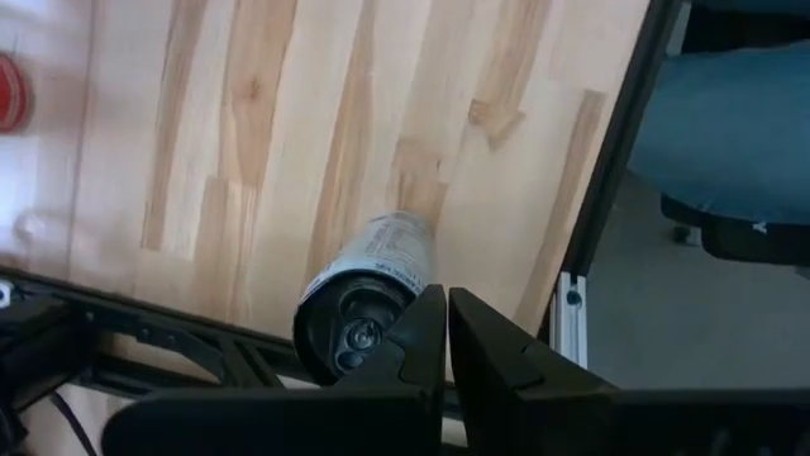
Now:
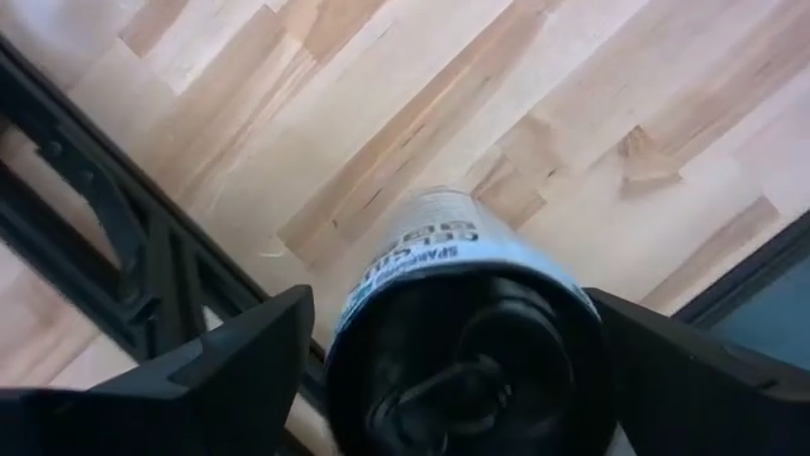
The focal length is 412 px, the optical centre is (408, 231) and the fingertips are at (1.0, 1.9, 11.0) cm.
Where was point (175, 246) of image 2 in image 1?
[240, 348]
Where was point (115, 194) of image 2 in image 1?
[192, 338]
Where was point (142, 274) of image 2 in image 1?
[229, 374]
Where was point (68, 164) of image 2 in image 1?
[157, 337]
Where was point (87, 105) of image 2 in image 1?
[147, 296]
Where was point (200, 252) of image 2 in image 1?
[257, 343]
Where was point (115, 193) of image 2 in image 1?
[192, 338]
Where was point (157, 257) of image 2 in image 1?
[233, 360]
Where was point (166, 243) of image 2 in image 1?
[235, 349]
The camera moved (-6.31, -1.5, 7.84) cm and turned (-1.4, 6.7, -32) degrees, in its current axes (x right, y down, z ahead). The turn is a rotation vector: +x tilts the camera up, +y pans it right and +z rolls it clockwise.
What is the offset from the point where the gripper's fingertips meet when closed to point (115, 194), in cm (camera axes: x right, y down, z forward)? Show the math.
Same point in image 1: (192, 338)
Lens distortion: small
Corrected for the turn = (192, 338) rotated by (1.4, -6.7, 32) degrees = (105, 182)
Parallax in y = 182 - 194 = -12 px
Pixels from centre = 182 - 231 = -49 px
Depth = (focal length * move down - pixels from centre * move ahead) / parallax = (412 * (-1.5) - (-49) * 7.84) / (-12) = (-618 - (-384.16)) / (-12) = -233.84 / (-12) = 19.5 cm
Right of the camera ~ -14.1 cm
Down from the camera ~ -1.8 cm
Offset = (right, down, depth) - fingertips = (-14.1, -1.8, 19.5) - (1.0, 1.9, 11.0) = (-15.1, -3.7, 8.5) cm
Would closing now pinch that exact spot? no
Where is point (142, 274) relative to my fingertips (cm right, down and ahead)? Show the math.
Same point in image 1: (229, 374)
Lens distortion: small
Corrected for the turn = (229, 374) rotated by (1.4, -6.7, 32) degrees = (121, 236)
Parallax in y = 236 - 274 = -38 px
Pixels from centre = 236 - 231 = 5 px
Depth = (focal length * move down - pixels from centre * move ahead) / parallax = (412 * (-1.5) - 5 * 7.84) / (-38) = (-618 - 39.2) / (-38) = -657.2 / (-38) = 17.3 cm
Right of the camera = (x - centre x) * depth / focal length = (142 - 408) * 17.3 / 412 = -11.2 cm
Down from the camera = (y - centre y) * depth / focal length = (274 - 231) * 17.3 / 412 = 1.8 cm
Offset = (right, down, depth) - fingertips = (-11.2, 1.8, 17.3) - (1.0, 1.9, 11.0) = (-12.2, -0.1, 6.3) cm
Would closing now pinch that exact spot? no
